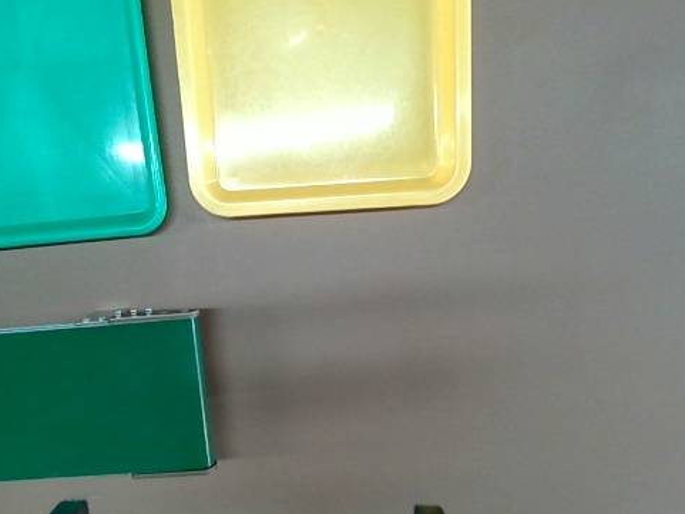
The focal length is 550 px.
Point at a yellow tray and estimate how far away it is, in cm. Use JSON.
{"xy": [325, 81], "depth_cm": 52.6}
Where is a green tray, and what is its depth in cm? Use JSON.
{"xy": [14, 74], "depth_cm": 53.1}
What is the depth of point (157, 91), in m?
0.53
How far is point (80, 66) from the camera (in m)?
0.53
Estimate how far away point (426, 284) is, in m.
0.56
